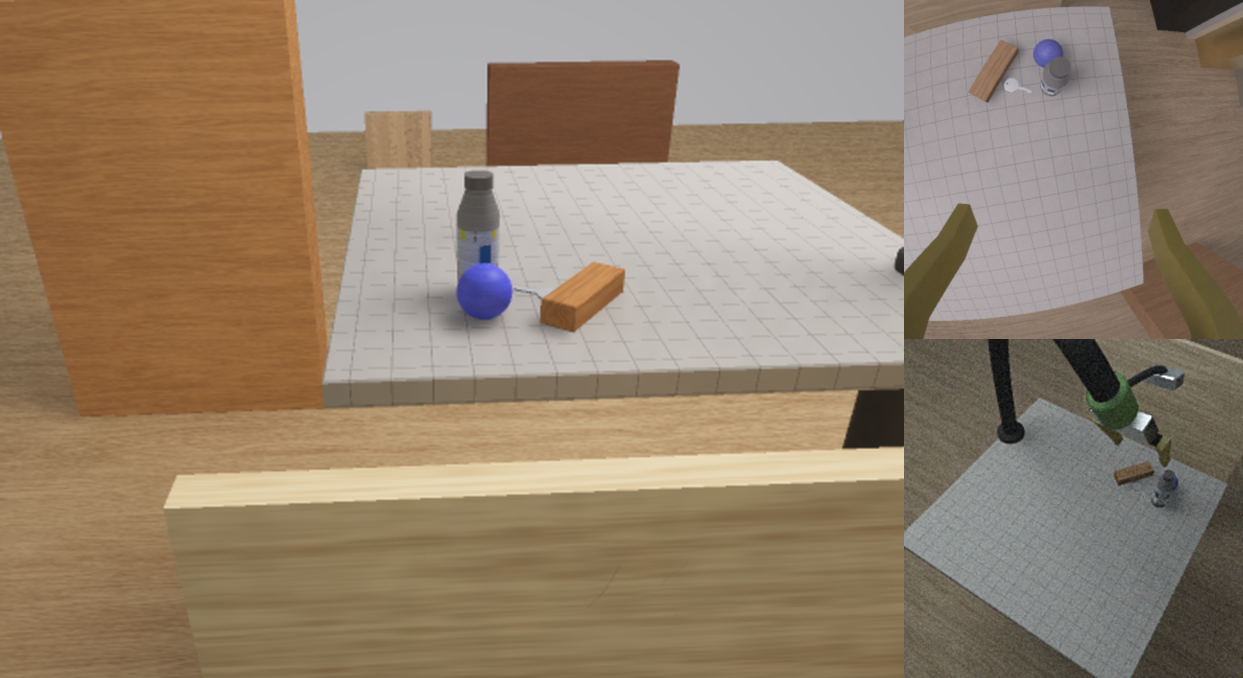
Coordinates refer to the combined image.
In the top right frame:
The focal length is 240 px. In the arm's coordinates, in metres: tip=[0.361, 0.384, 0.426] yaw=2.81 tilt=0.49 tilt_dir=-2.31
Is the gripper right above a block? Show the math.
Block: pixel (994, 71)
Going straight down, the gripper lands at: (1038, 159)
Error right in the image ~ -0.088 m
Error up in the image ~ 0.165 m
Image right, in the arm's axes = (cos(yaw), sin(yaw)) = (cos(2.81), sin(2.81)) = (-0.946, 0.326)
Image up, in the arm's axes = (-sin(yaw), cos(yaw)) = (-0.326, -0.946)
Move = error right * image right + error up * image up = -0.088 * (-0.946, 0.326) + 0.165 * (-0.326, -0.946) = (0.029, -0.185) m
Target = tip + move = (0.361, 0.384) + (0.029, -0.185) = (0.390, 0.199) m
Length of the move = sqrt(0.029**2 + (-0.185)**2) = 0.187 m
Lined up (within 0.02 m)? 0.187 >= 0.02, so no
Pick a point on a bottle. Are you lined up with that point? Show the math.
Bottle: pixel (1055, 80)
Going straight down, the gripper lands at: (1038, 159)
Error right in the image ~ 0.019 m
Error up in the image ~ 0.132 m
Image right, in the arm's axes = (cos(yaw), sin(yaw)) = (cos(2.81), sin(2.81)) = (-0.946, 0.326)
Image up, in the arm's axes = (-sin(yaw), cos(yaw)) = (-0.326, -0.946)
Move = error right * image right + error up * image up = 0.019 * (-0.946, 0.326) + 0.132 * (-0.326, -0.946) = (-0.061, -0.119) m
Target = tip + move = (0.361, 0.384) + (-0.061, -0.119) = (0.300, 0.265) m
Length of the move = sqrt((-0.061)**2 + (-0.119)**2) = 0.134 m
Lined up (within 0.02 m)? 0.134 >= 0.02, so no
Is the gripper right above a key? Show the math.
Key: pixel (1014, 86)
Going straight down, the gripper lands at: (1038, 159)
Error right in the image ~ -0.050 m
Error up in the image ~ 0.142 m
Image right, in the arm's axes = (cos(yaw), sin(yaw)) = (cos(2.81), sin(2.81)) = (-0.946, 0.326)
Image up, in the arm's axes = (-sin(yaw), cos(yaw)) = (-0.326, -0.946)
Move = error right * image right + error up * image up = -0.050 * (-0.946, 0.326) + 0.142 * (-0.326, -0.946) = (0.001, -0.151) m
Target = tip + move = (0.361, 0.384) + (0.001, -0.151) = (0.362, 0.233) m
Length of the move = sqrt(0.001**2 + (-0.151)**2) = 0.151 m
Lined up (within 0.02 m)? 0.151 >= 0.02, so no
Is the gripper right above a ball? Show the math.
Ball: pixel (1046, 51)
Going straight down, the gripper lands at: (1038, 159)
Error right in the image ~ 0.006 m
Error up in the image ~ 0.197 m
Image right, in the arm's axes = (cos(yaw), sin(yaw)) = (cos(2.81), sin(2.81)) = (-0.946, 0.326)
Image up, in the arm's axes = (-sin(yaw), cos(yaw)) = (-0.326, -0.946)
Move = error right * image right + error up * image up = 0.006 * (-0.946, 0.326) + 0.197 * (-0.326, -0.946) = (-0.070, -0.184) m
Target = tip + move = (0.361, 0.384) + (-0.070, -0.184) = (0.291, 0.200) m
Length of the move = sqrt((-0.070)**2 + (-0.184)**2) = 0.197 m
Lined up (within 0.02 m)? 0.197 >= 0.02, so no
